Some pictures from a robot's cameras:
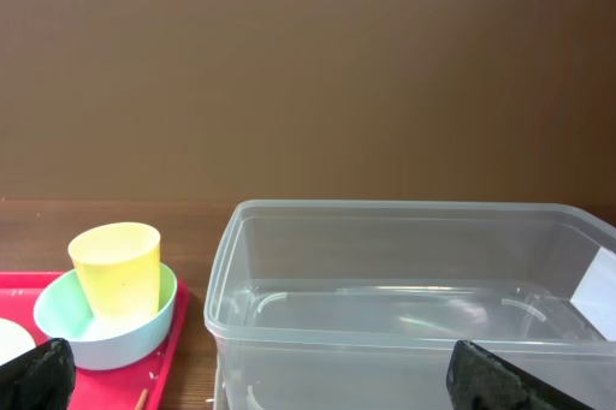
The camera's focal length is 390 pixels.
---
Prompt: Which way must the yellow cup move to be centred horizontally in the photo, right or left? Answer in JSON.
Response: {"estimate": "right"}

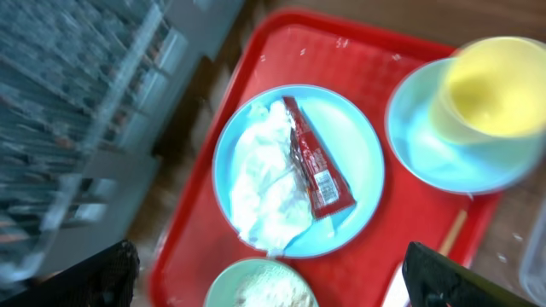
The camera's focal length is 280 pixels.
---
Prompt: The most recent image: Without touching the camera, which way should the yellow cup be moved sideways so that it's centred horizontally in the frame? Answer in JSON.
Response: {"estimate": "left"}

